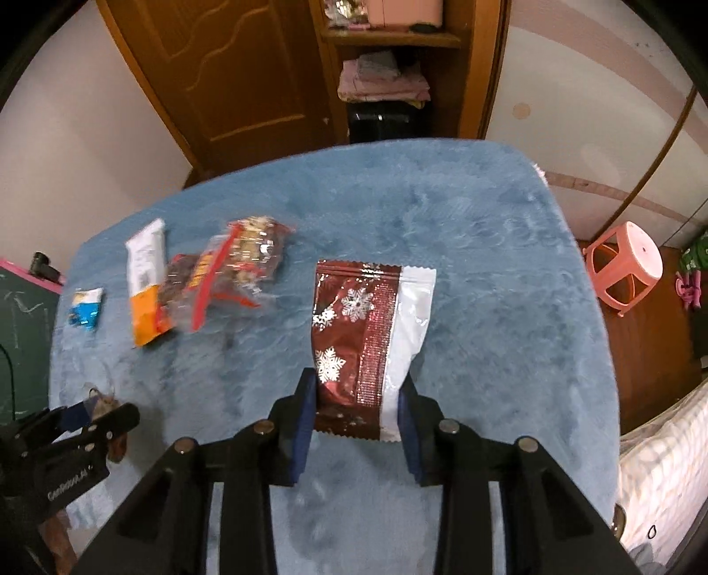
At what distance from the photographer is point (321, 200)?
21.3 cm

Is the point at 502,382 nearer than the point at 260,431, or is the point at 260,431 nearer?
the point at 260,431

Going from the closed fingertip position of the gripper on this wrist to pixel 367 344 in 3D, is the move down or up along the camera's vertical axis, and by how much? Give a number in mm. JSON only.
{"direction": "up", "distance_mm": 20}

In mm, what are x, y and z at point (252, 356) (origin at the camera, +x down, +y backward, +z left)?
(36, -174, 70)

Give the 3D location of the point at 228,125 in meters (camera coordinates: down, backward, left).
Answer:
(-0.911, -1.044, 0.646)

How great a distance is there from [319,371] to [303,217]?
0.142m

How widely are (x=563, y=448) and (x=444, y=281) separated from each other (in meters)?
0.151

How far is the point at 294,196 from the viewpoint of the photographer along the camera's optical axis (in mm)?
219

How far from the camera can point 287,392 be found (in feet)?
0.534

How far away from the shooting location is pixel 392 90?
62.6cm

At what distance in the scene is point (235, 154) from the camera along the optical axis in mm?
1229

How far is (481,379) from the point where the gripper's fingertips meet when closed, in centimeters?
8.2

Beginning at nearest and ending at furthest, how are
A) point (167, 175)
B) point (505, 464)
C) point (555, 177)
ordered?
point (505, 464), point (555, 177), point (167, 175)

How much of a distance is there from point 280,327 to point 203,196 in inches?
7.19

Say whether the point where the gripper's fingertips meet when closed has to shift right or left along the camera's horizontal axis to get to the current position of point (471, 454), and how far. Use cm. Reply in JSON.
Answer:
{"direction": "right", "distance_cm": 3.1}

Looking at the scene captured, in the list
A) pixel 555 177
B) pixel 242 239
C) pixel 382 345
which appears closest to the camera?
pixel 382 345

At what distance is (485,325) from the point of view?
0.536ft

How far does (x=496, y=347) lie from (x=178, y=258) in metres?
0.270

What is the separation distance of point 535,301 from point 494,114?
57.0 cm

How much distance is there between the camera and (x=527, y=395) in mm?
144

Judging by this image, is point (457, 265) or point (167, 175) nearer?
point (457, 265)

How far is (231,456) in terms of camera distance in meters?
0.060

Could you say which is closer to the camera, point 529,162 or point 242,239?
point 242,239

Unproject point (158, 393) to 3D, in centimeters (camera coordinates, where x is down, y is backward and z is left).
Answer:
(7.3, -17.0, 16.2)

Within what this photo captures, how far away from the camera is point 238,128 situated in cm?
107.3

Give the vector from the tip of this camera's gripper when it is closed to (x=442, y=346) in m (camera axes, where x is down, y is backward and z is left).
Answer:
(-0.010, -0.033, -0.054)

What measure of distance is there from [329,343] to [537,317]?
14.8 cm
